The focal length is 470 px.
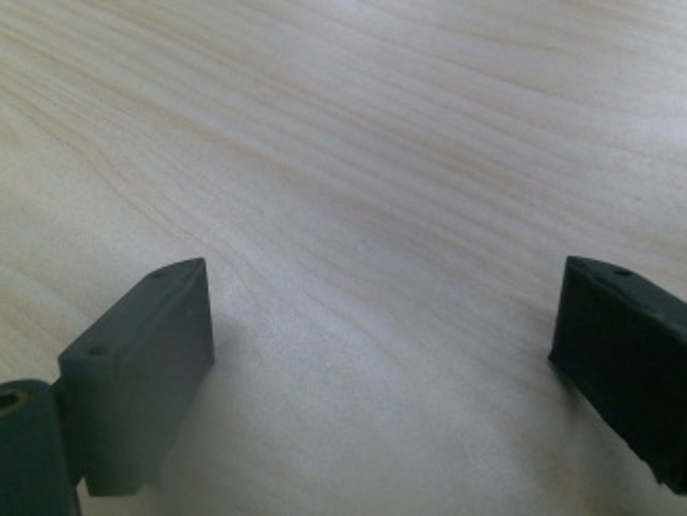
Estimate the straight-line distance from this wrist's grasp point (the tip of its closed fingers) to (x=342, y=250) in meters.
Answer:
0.01

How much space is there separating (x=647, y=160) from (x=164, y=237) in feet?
0.43

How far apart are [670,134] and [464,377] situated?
3.85 inches

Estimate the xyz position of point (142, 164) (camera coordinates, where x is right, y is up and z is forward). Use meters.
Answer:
(-0.056, 0.026, 0.130)

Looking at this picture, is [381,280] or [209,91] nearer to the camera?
[381,280]

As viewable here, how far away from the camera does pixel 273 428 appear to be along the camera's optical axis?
9.6 cm

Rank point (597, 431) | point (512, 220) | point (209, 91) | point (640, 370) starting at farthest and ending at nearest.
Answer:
1. point (209, 91)
2. point (512, 220)
3. point (597, 431)
4. point (640, 370)

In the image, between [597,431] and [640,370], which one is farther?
[597,431]

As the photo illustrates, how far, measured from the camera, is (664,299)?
72 mm

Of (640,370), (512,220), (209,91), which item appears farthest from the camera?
(209,91)

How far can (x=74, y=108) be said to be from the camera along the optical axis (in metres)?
0.14

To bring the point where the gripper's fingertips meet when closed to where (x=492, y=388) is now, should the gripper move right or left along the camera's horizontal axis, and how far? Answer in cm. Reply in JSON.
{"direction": "right", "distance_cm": 2.3}

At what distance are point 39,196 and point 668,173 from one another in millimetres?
171

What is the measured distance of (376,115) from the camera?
13.8 centimetres

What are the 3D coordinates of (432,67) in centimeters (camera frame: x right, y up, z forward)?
(2.8, 6.0, 14.8)

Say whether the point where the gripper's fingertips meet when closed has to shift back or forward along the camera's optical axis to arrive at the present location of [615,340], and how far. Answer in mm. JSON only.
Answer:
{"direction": "back", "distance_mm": 38}

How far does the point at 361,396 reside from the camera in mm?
99

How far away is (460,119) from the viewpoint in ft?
0.45

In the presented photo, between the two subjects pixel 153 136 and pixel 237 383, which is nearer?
pixel 237 383

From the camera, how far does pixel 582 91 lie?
0.467ft

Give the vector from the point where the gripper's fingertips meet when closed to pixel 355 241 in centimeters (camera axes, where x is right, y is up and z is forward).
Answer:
(-0.6, 1.0, 0.5)

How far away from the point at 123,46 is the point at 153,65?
0.051 feet

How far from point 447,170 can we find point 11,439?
110 millimetres

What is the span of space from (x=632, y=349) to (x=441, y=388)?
39 millimetres

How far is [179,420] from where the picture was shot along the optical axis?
2.93 inches

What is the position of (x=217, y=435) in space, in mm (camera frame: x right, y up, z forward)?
(-26, -36, 95)

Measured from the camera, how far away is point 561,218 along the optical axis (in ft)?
0.39
